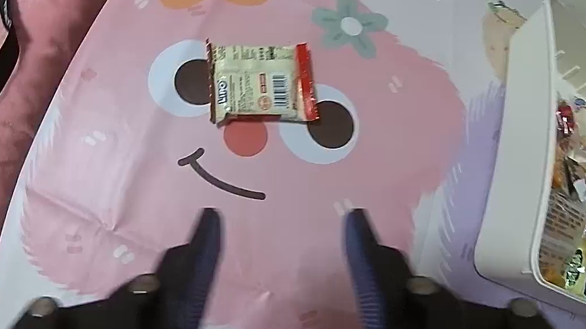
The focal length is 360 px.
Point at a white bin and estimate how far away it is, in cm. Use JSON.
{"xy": [542, 74], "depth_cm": 26.9}
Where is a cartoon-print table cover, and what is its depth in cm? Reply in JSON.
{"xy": [406, 17], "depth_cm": 35.0}
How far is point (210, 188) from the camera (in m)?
0.262
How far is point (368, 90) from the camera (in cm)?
31.2
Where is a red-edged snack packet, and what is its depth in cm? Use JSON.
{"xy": [253, 81], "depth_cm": 29.4}
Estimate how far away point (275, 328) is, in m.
0.237
